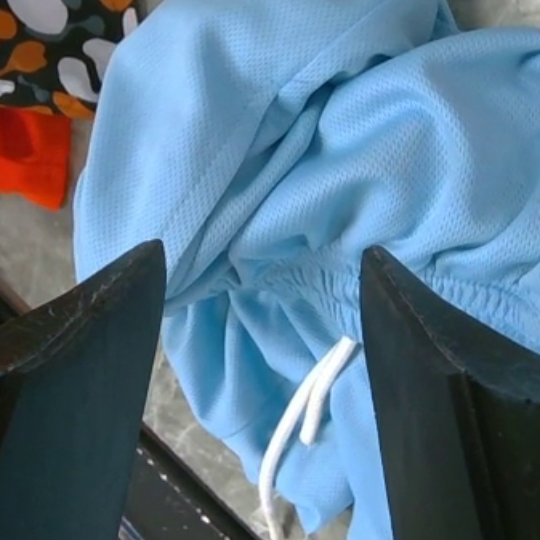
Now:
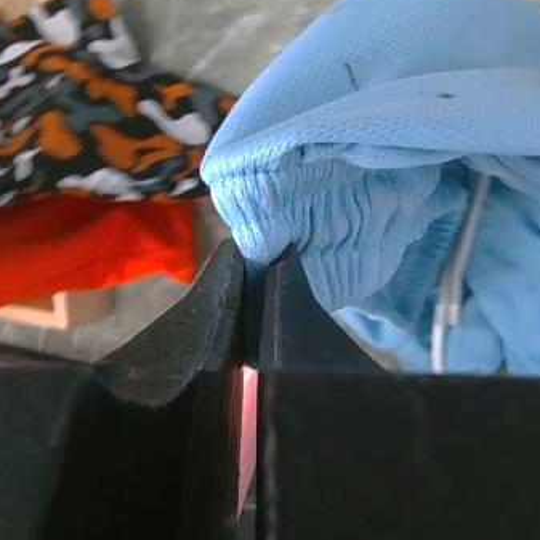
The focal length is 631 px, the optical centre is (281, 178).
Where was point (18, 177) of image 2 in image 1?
out of view
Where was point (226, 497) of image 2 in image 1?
on the gripper
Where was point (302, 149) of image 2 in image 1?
moved
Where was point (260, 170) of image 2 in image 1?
moved
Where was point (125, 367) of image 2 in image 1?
on the gripper
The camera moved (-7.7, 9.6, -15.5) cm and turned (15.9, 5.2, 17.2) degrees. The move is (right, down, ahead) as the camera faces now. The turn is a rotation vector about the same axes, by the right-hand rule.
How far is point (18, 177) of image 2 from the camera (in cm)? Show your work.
Match in image 1: out of view, so can't triangulate
Estimated depth ~ 35.4 cm
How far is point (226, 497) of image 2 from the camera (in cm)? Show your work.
Match in image 1: it moves with the camera, so can't triangulate
Estimated depth ~ 7.4 cm
